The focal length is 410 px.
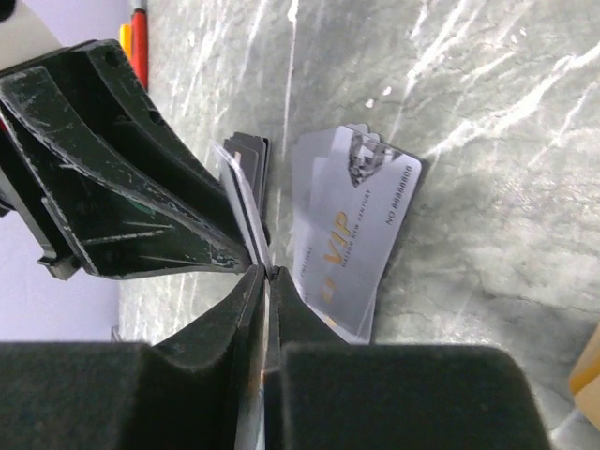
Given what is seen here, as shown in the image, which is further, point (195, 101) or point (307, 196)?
point (195, 101)

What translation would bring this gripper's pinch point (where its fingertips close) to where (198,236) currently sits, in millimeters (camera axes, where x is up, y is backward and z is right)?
(13, -33, -34)

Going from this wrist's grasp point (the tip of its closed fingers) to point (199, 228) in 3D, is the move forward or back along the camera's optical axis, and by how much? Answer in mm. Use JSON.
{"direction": "forward", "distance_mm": 28}

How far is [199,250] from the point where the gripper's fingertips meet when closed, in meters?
0.052

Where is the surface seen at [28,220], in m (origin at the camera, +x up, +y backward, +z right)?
(0.002, -0.185, -0.128)

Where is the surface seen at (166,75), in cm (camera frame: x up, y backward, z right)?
(16.5, -44.0, -14.7)

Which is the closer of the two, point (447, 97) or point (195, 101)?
point (447, 97)

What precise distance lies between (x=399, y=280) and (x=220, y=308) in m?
0.090

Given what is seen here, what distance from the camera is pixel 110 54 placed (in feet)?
0.609

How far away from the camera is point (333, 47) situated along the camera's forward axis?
0.201 metres

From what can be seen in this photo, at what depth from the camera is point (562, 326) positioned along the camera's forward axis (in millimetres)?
117

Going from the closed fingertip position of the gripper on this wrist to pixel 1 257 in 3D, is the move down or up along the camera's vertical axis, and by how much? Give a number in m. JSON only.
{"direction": "down", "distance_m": 0.033}

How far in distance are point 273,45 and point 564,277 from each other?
0.204 m

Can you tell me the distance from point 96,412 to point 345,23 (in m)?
0.200

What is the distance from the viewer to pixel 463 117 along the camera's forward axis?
0.467ft

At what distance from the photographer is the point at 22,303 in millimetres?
642

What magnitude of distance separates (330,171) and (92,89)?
0.389 ft

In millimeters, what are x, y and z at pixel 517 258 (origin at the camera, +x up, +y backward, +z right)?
(-10, -128, 67)

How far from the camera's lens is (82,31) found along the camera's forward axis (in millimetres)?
613

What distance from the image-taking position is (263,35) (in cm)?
25.8

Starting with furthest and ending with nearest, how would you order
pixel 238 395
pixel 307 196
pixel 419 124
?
1. pixel 307 196
2. pixel 419 124
3. pixel 238 395

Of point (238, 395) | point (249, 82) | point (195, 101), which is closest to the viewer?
point (238, 395)

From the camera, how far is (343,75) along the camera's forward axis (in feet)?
0.639

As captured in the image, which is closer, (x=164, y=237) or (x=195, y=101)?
(x=164, y=237)

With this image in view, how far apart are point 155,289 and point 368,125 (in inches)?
15.51

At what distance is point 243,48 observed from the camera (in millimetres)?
282

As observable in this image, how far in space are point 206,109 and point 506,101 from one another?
262 millimetres
